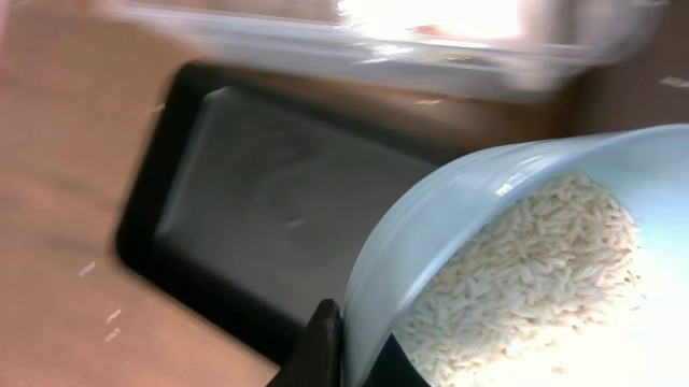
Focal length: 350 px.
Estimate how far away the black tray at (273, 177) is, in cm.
29.0
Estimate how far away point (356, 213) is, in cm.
27.3
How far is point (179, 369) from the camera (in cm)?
31.5
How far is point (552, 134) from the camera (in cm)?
23.7
